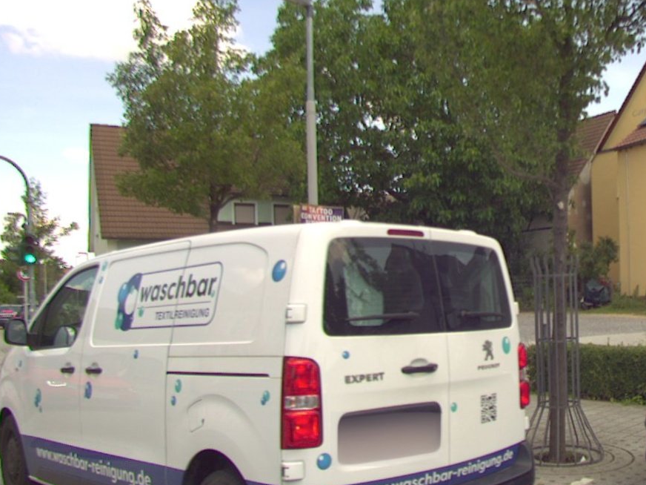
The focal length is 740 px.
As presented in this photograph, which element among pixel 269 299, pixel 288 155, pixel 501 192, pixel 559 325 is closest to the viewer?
pixel 269 299

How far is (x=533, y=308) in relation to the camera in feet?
10.7

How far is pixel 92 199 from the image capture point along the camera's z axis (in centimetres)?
4150

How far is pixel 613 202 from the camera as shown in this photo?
36.9 metres

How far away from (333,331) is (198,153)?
8110 millimetres

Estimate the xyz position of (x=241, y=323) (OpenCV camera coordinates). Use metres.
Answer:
(-0.38, 0.39, 3.70)

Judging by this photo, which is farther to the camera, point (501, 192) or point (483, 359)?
point (501, 192)

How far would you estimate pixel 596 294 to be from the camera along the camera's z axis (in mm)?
3708

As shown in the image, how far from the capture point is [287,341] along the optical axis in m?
3.38

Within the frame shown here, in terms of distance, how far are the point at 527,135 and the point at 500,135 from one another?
0.54m

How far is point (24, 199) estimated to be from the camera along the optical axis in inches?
1045

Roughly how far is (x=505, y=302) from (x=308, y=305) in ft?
2.87

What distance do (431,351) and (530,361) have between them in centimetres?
55

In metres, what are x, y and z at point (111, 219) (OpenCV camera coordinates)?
(-9.17, -0.92, 35.57)

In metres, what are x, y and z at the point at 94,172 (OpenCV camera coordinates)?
(-10.31, -3.08, 37.36)

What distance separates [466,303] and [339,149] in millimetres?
27635

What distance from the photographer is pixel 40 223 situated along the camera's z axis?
1030 inches

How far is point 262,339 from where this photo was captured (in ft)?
11.6

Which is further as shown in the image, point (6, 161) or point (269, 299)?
point (6, 161)

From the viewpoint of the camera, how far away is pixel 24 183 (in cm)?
2334

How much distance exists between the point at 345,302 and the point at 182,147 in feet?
28.0

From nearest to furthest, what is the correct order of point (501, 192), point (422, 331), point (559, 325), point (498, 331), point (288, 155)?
point (422, 331)
point (498, 331)
point (559, 325)
point (288, 155)
point (501, 192)

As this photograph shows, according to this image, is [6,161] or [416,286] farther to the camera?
[6,161]
